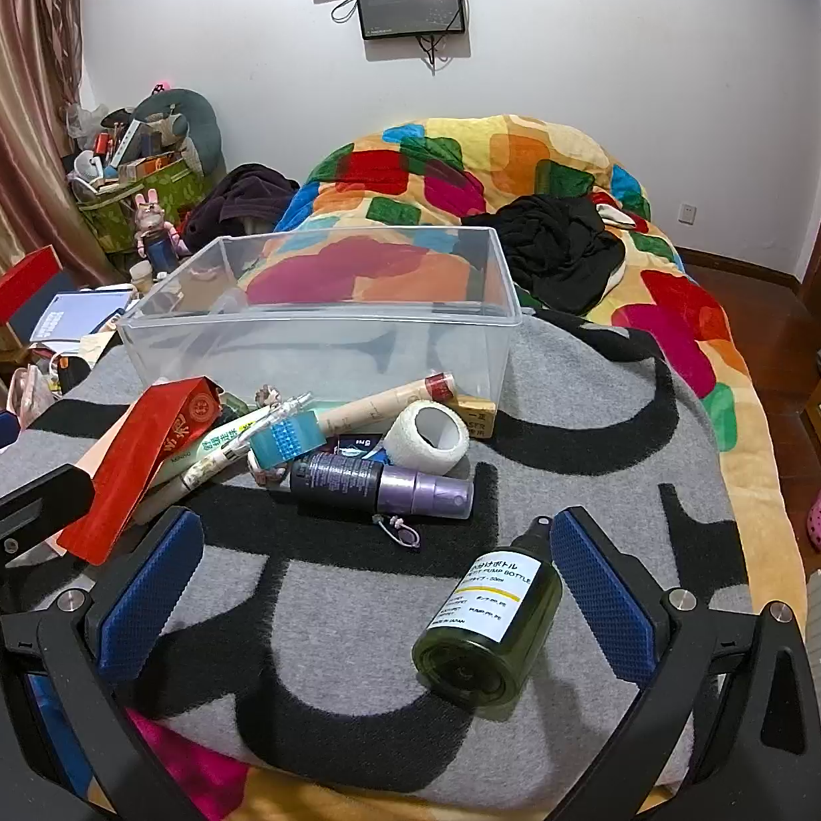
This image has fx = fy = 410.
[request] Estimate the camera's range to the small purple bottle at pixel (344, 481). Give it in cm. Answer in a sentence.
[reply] Looking through the camera, the small purple bottle at pixel (344, 481) is about 19.1 centimetres away.
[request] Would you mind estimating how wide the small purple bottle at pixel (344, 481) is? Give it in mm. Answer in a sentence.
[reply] The physical width of the small purple bottle at pixel (344, 481) comes out to 22 millimetres.
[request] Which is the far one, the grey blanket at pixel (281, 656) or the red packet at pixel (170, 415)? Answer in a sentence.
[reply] Seen from the camera, of the grey blanket at pixel (281, 656) and the red packet at pixel (170, 415) the further one is the red packet.
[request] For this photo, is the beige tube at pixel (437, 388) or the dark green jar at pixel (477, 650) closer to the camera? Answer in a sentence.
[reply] Of the beige tube at pixel (437, 388) and the dark green jar at pixel (477, 650), the camera is closer to the dark green jar.
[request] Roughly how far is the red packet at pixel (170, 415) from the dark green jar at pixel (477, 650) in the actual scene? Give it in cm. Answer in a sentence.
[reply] A string stretched from the red packet at pixel (170, 415) to the dark green jar at pixel (477, 650) would measure 19.1 centimetres.
